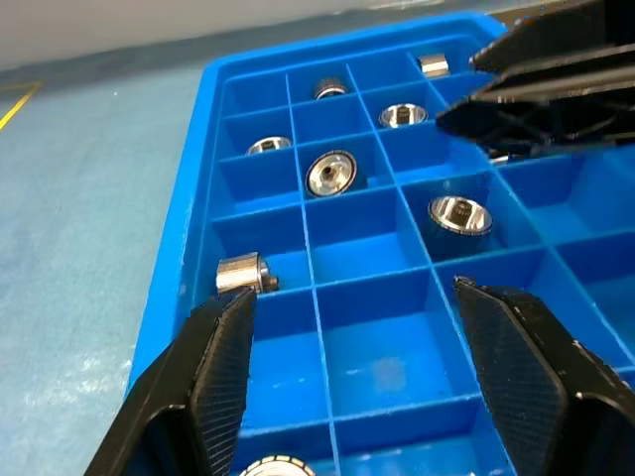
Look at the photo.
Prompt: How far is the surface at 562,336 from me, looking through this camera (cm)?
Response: 7.2

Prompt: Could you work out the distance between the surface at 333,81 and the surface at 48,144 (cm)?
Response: 28.5

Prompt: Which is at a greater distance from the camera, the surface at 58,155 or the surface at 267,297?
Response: surface at 58,155

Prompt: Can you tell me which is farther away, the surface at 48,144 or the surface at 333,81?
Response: surface at 48,144

